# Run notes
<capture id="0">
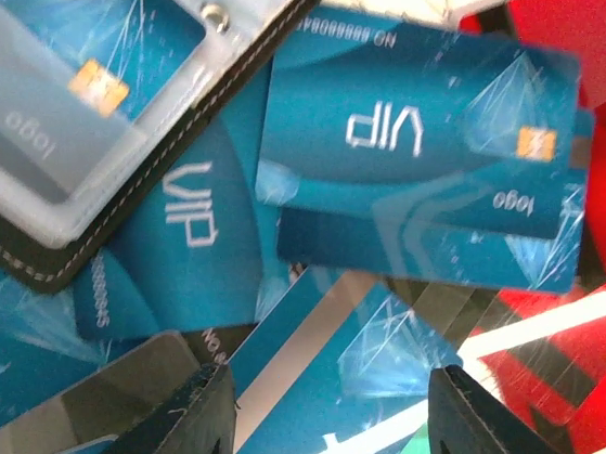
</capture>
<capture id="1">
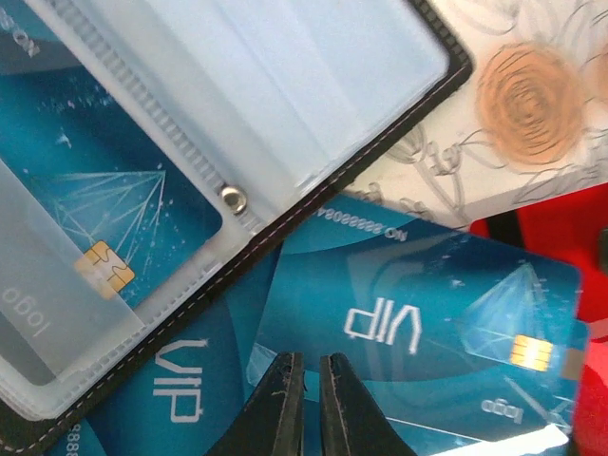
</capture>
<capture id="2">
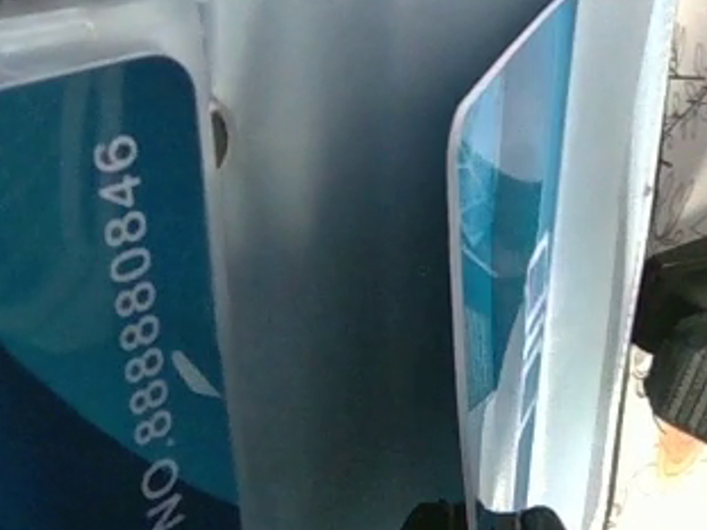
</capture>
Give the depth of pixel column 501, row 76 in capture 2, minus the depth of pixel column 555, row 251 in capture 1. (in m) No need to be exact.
-0.03
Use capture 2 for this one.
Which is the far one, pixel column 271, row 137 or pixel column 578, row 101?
pixel column 578, row 101
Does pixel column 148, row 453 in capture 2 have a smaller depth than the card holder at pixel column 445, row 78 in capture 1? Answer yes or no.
Yes
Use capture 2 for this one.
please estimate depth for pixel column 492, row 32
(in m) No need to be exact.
0.09
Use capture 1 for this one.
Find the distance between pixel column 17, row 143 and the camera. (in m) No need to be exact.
0.09
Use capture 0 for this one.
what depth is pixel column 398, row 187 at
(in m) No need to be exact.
0.12
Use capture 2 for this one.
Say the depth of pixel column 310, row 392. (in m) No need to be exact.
0.09
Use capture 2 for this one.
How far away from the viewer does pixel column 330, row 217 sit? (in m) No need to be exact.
0.08
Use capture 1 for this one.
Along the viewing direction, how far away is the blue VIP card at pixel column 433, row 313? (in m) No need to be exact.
0.11
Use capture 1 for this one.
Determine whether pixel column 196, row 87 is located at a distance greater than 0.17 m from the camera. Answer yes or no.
No
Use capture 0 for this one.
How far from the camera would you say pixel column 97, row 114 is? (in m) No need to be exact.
0.11
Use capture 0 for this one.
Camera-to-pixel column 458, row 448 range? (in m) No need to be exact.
0.08
